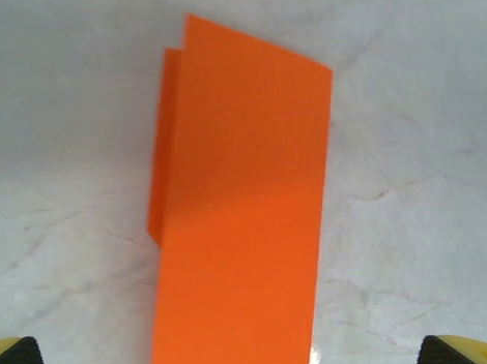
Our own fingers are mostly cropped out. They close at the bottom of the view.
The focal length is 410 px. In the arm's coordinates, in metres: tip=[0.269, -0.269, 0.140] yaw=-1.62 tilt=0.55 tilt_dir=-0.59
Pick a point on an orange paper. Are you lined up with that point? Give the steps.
Orange paper: at (236, 198)
Spot straight below the gripper: (166, 288)
Offset right in the image ≈ 0.034 m
Offset up in the image ≈ 0.039 m
Image right, in the arm's axes = (cos(yaw), sin(yaw)) = (cos(-1.62), sin(-1.62)) = (-0.049, -0.999)
Image up, in the arm's axes = (-sin(yaw), cos(yaw)) = (0.999, -0.049)
Move = offset right × image right + offset up × image up = 0.034 × (-0.049, -0.999) + 0.039 × (0.999, -0.049) = (0.037, -0.036) m
New position = tip + move = (0.269, -0.269) + (0.037, -0.036) = (0.306, -0.305) m
Length of the move = √(0.037² + (-0.036)²) = 0.052 m
Lined up (within 0.02 m)? 0.052 ≥ 0.02, so no
